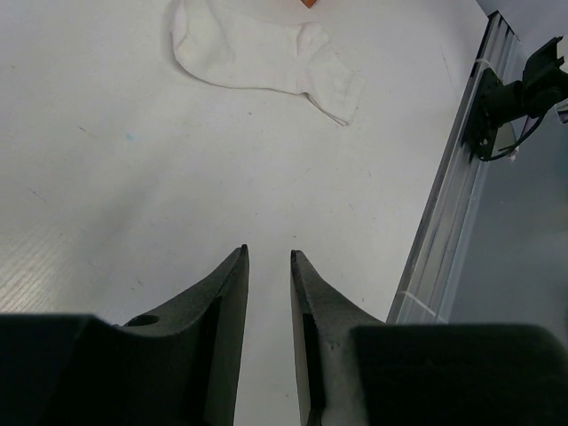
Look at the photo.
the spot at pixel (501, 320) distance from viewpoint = 55.6 centimeters.
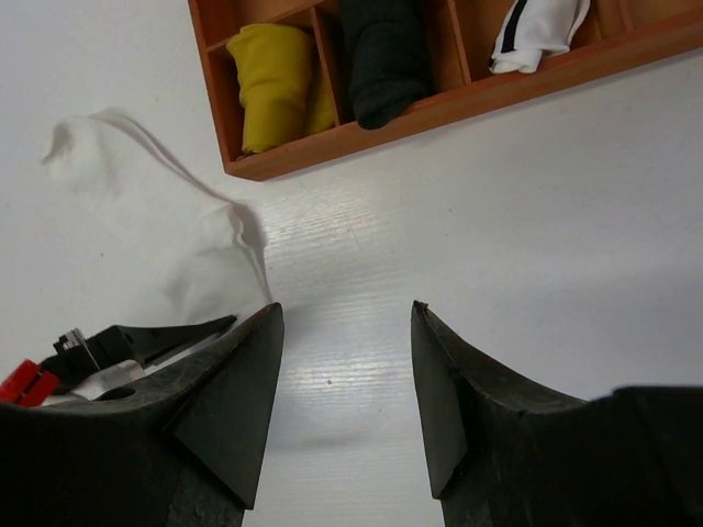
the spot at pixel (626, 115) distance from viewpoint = 26.8 centimeters.
